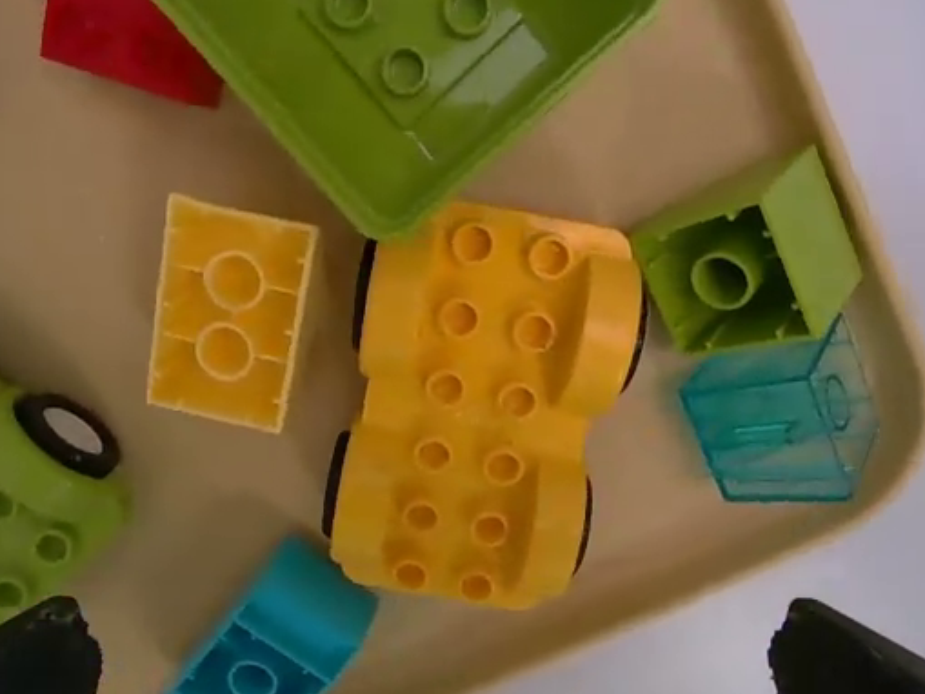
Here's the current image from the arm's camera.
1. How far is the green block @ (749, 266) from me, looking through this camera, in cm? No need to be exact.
15
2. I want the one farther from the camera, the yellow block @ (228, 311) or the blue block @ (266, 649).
blue block
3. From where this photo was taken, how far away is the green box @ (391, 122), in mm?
146
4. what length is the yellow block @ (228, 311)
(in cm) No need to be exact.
5
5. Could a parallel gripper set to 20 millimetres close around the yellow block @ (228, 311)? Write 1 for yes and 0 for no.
0
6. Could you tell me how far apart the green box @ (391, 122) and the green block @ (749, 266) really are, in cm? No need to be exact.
8
